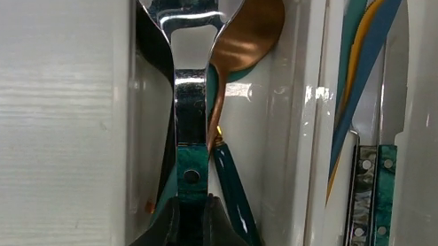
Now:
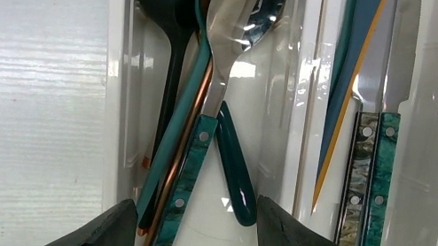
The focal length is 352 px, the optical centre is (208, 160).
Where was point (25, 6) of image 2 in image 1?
[22, 54]
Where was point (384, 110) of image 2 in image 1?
[381, 142]
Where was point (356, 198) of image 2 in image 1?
[360, 230]
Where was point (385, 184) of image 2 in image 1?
[386, 215]
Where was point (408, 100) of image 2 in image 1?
[403, 131]
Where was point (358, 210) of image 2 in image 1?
[363, 241]
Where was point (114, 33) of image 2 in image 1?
[119, 84]
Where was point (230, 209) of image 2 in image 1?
hidden
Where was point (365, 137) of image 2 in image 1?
[365, 170]
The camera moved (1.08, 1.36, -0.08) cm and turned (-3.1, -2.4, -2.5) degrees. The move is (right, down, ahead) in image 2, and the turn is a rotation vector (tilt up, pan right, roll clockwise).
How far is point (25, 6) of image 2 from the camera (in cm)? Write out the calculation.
In image 1: (22, 54)
Lens distortion: small
Without the rotation = (22, 54) rotated by (3.1, 2.4, 2.5) degrees = (42, 28)
Parallax in y = 28 - 6 = 22 px
Pixels from centre = 28 - 160 = -132 px
Depth = (focal length * move down - pixels from centre * move ahead) / parallax = (352 * 1.36 - (-132) * (-0.08)) / 22 = (478.72 - 10.56) / 22 = 468.16 / 22 = 21.3 cm
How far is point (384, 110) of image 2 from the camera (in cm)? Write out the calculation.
In image 1: (381, 142)
Lens distortion: small
Without the rotation = (381, 142) rotated by (3.1, 2.4, 2.5) degrees = (401, 130)
Parallax in y = 130 - 110 = 20 px
Pixels from centre = 130 - 160 = -30 px
Depth = (focal length * move down - pixels from centre * move ahead) / parallax = (352 * 1.36 - (-30) * (-0.08)) / 20 = (478.72 - 2.4) / 20 = 476.32 / 20 = 23.8 cm
